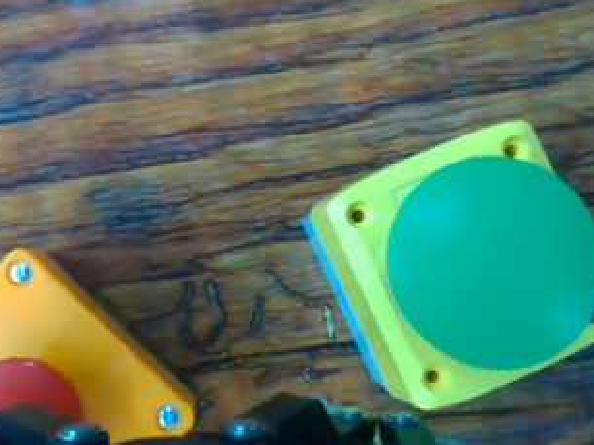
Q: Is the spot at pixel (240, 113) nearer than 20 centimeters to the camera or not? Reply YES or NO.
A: NO
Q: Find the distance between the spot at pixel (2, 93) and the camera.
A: Estimated at 32.8 centimeters.
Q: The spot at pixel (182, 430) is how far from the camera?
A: Estimated at 26.6 centimeters.
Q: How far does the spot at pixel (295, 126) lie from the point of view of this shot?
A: I'd say 34.0 centimeters.
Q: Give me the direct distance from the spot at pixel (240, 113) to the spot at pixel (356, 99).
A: I get 4.5 centimeters.
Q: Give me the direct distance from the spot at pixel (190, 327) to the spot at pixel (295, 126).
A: Looks like 8.7 centimeters.
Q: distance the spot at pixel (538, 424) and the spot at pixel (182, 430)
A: About 14.5 centimeters.
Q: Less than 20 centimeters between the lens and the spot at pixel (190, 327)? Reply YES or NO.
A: NO
